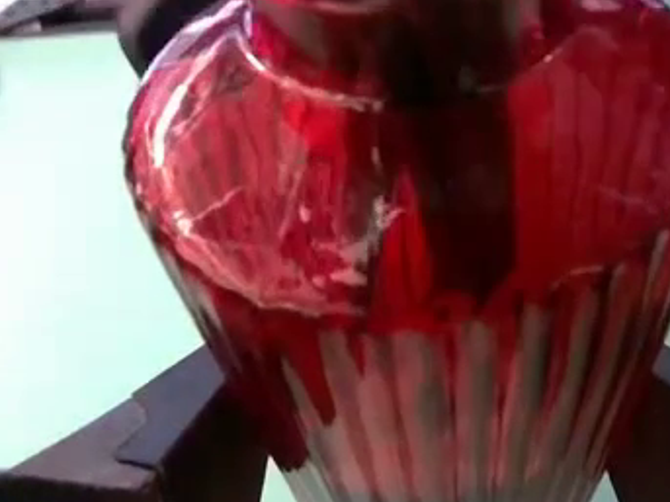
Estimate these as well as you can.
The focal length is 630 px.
Estimate the distance between the camera and point x=38, y=426. Measure in inches. Format: JSON
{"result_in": 9.2}
Which of point x=377, y=477 and point x=73, y=362 is at the front, depth-wise? Format: JSON
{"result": "point x=377, y=477"}
Give the depth of the ribbed red vase located at x=424, y=254 relative to the camera. Measure in inches. Format: JSON
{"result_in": 2.2}
Compared with point x=22, y=249, is point x=522, y=151 closer to the camera? Format: JSON
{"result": true}
Distance of point x=270, y=344 from the lens? Measure in inches. Format: JSON
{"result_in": 2.4}
How far does the camera sit from point x=206, y=489? Measure in inches. Format: JSON
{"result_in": 2.9}
How far would I have to move to get from point x=38, y=426 to point x=270, y=344 in a straight line? Measure in inches. Format: JSON
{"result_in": 8.2}
